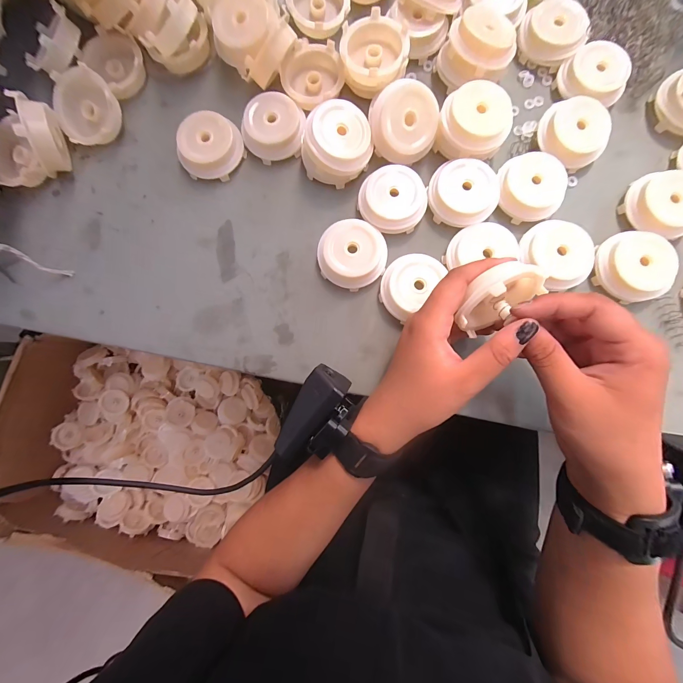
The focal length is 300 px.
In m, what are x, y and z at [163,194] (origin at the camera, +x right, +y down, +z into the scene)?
(-0.166, -0.137, 0.280)

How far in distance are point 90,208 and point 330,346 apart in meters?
0.26

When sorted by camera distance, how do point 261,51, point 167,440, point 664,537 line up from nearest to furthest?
1. point 664,537
2. point 261,51
3. point 167,440

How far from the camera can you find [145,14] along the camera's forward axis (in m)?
0.26

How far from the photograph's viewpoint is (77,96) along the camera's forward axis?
269mm

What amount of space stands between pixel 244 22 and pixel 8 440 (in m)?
0.85

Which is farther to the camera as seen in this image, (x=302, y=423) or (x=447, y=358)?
(x=302, y=423)

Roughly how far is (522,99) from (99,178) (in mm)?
400

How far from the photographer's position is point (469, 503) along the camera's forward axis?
1.136ft

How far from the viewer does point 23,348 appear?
0.58 m

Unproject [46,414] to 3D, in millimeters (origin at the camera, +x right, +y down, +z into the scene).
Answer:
(-667, 164, 680)

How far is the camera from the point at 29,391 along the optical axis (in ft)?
2.03

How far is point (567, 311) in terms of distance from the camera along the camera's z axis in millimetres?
173

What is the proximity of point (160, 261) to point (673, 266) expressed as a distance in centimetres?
43.5

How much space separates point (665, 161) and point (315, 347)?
1.167 feet

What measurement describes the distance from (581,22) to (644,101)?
0.09 m

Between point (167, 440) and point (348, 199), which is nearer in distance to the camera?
point (348, 199)

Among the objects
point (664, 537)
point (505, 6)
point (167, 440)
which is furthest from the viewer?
point (167, 440)

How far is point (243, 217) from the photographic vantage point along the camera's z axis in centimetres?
27.5

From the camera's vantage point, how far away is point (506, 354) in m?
0.18

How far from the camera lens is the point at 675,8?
0.28 metres

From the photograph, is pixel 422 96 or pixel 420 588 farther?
pixel 420 588

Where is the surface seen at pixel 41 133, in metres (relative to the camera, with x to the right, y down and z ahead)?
(-0.237, -0.164, 0.238)
